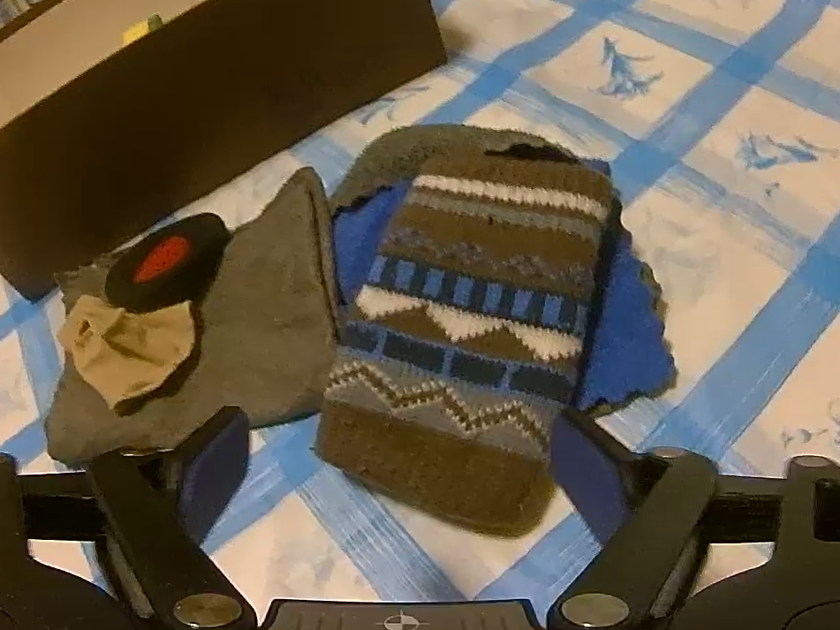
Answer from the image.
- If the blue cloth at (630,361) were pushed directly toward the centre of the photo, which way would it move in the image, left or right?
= left
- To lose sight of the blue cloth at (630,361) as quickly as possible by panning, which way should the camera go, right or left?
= left
